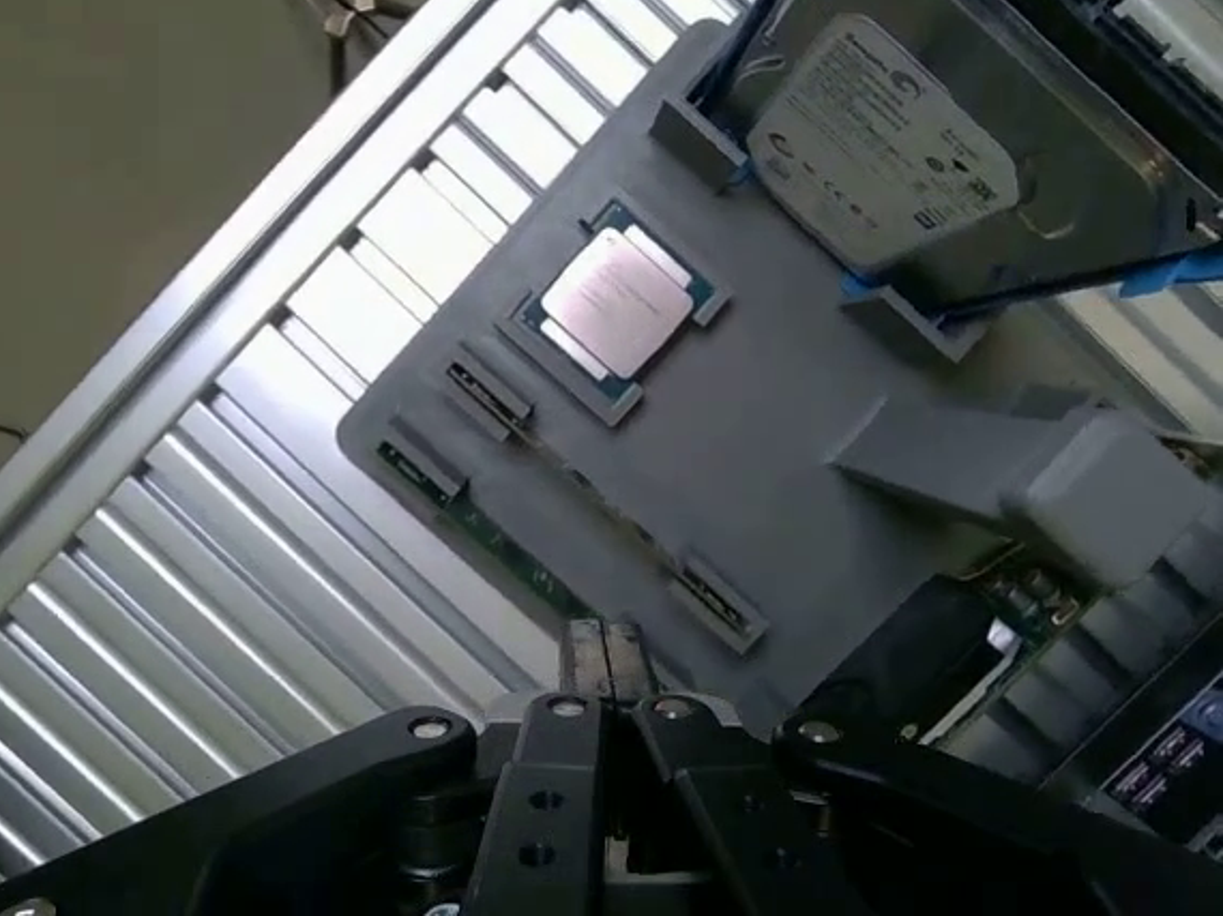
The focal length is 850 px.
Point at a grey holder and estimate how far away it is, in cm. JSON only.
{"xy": [797, 425], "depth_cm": 30.7}
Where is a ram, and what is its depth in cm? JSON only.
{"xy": [533, 569], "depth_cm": 30.1}
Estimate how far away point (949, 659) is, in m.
0.239
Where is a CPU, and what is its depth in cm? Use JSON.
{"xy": [612, 307], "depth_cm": 29.3}
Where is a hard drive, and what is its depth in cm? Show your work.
Position in the image: (902, 123)
Edge pixels: (775, 12), (1207, 242)
Size in pixels = √((1207 − 775)² + (242 − 12)²) = 489 px
True size ≈ 10.5 cm
Depth = focal length × true size ÷ size in pixels = 850 × 10.5 ÷ 489 = 18.3 cm
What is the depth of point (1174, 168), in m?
0.157
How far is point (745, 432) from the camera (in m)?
0.307
